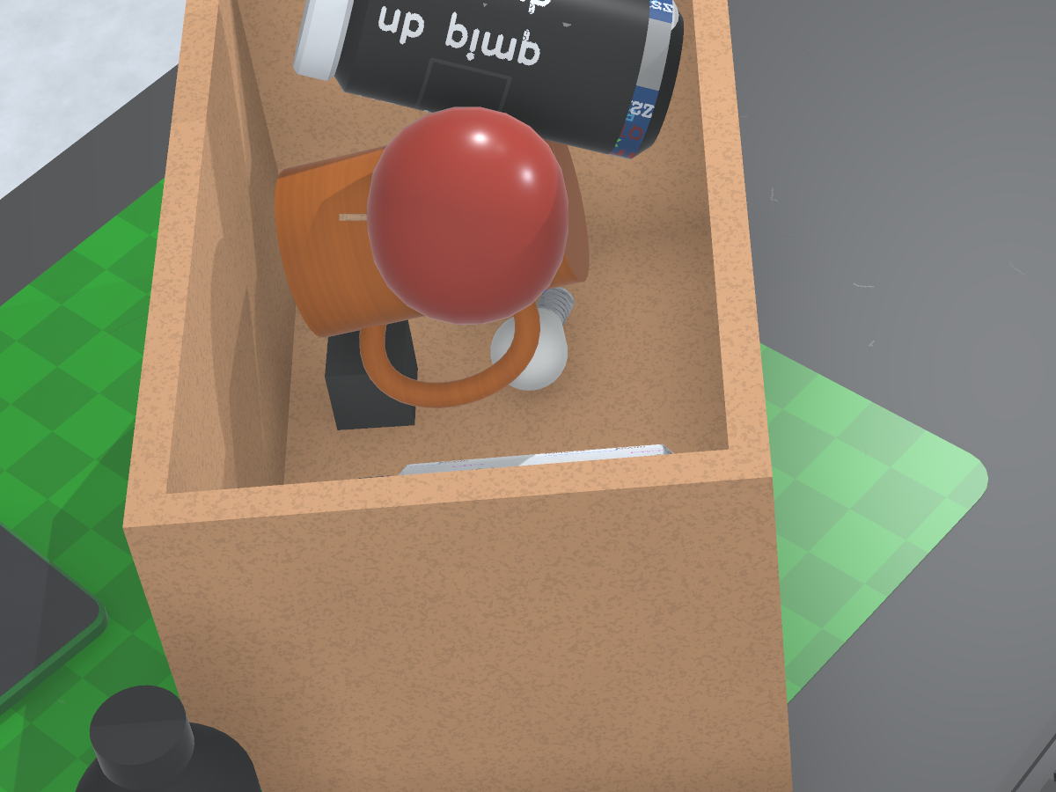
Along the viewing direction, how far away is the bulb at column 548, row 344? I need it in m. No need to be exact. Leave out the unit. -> 1.07
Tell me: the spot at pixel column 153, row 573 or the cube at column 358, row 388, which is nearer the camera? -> spot at pixel column 153, row 573
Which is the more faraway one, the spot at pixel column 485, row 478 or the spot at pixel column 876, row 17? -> spot at pixel column 876, row 17
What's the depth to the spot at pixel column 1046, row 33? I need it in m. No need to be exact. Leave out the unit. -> 1.20
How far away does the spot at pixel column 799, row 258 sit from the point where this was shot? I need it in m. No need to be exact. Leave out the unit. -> 1.13
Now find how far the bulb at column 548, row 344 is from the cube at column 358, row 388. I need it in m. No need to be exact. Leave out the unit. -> 0.08
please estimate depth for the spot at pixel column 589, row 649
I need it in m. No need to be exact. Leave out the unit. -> 0.88
